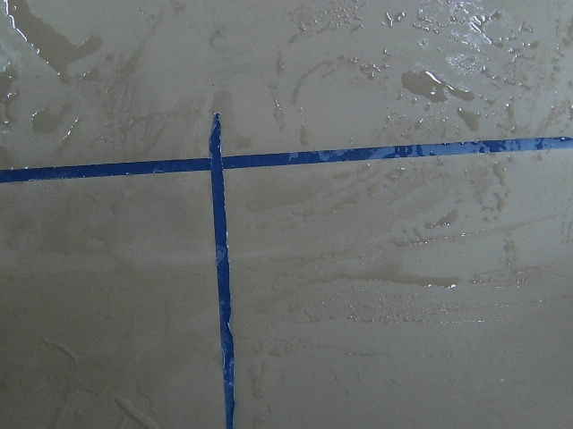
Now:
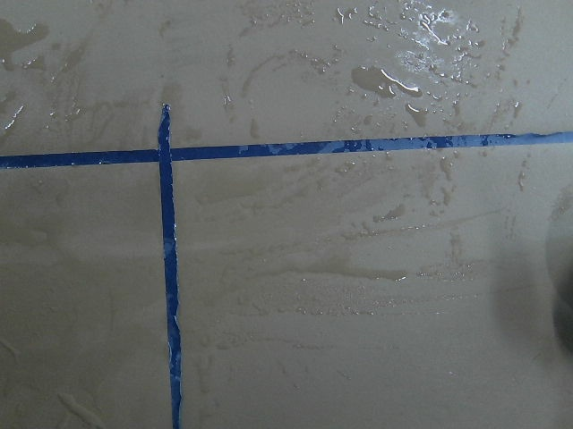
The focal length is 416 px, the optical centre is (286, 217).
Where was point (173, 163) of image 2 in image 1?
[224, 171]
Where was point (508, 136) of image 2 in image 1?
[563, 139]
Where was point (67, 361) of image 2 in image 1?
[124, 366]
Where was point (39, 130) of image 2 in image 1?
[95, 141]
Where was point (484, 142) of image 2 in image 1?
[539, 146]
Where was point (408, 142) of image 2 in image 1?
[460, 147]
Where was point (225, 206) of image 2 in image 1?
[275, 213]
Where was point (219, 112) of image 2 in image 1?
[269, 119]
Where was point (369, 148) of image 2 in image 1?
[420, 154]
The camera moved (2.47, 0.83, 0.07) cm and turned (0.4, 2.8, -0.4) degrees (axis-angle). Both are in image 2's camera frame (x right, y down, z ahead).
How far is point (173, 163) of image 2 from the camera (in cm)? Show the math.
Same point in image 1: (224, 171)
Lens distortion: small
Without the rotation = (224, 171) rotated by (-0.4, -2.8, 0.4) degrees = (203, 173)
Disparity in x = 203 - 173 = 30 px
Pixels from centre = 203 - 286 = -83 px
Depth = (focal length × move right - pixels from centre × move ahead) / disparity = (416 × 2.47 - (-83) × 0.07) / 30 = (1027.52 - (-5.81)) / 30 = 1033.33 / 30 = 34.4 cm
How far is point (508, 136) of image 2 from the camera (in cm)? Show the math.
Same point in image 1: (563, 139)
Lens distortion: small
Without the rotation = (563, 139) rotated by (-0.4, -2.8, 0.4) degrees = (535, 146)
Disparity in x = 535 - 508 = 27 px
Pixels from centre = 535 - 286 = 249 px
Depth = (focal length × move right - pixels from centre × move ahead) / disparity = (416 × 2.47 - 249 × 0.07) / 27 = (1027.52 - 17.43) / 27 = 1010.09 / 27 = 37.4 cm
